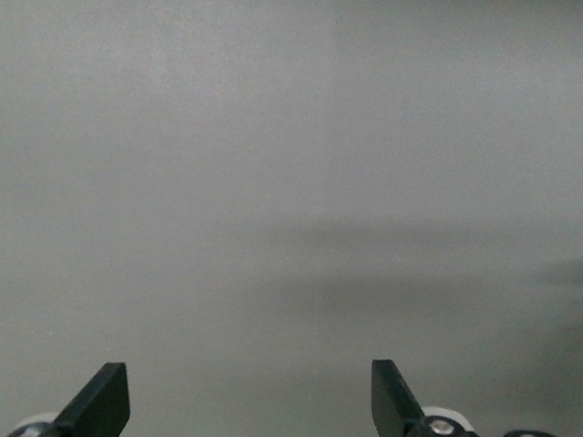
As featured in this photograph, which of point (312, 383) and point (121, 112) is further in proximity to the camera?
point (312, 383)

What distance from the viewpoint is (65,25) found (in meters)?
0.495

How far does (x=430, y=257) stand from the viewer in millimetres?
586

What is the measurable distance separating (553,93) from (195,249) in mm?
507

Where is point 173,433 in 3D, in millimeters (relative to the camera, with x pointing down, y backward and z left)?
(332, -629, 183)

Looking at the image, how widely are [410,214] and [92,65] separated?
17.65 inches

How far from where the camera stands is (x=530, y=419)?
0.657 m

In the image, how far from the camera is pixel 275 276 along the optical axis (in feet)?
1.905

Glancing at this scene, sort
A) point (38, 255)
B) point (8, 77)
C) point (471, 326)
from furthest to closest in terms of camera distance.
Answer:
1. point (471, 326)
2. point (38, 255)
3. point (8, 77)

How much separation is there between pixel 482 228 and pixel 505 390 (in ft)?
0.875

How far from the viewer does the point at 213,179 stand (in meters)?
0.545

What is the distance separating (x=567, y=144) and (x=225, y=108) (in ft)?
1.475

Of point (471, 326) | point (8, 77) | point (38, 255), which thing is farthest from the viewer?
point (471, 326)

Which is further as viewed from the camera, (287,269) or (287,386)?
(287,386)

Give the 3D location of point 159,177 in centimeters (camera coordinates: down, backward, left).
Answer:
(-5.3, -54.1, 17.2)

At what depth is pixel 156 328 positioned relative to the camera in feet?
1.928

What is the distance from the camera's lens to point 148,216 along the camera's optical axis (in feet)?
1.808

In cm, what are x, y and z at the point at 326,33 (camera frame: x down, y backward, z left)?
(-22.4, -51.4, -4.2)

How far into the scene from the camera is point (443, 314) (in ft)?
1.993

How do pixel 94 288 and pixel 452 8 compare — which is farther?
pixel 94 288

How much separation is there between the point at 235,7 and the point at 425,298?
0.459 meters

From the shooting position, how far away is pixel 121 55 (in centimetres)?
50.5

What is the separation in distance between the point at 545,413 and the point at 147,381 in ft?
2.029
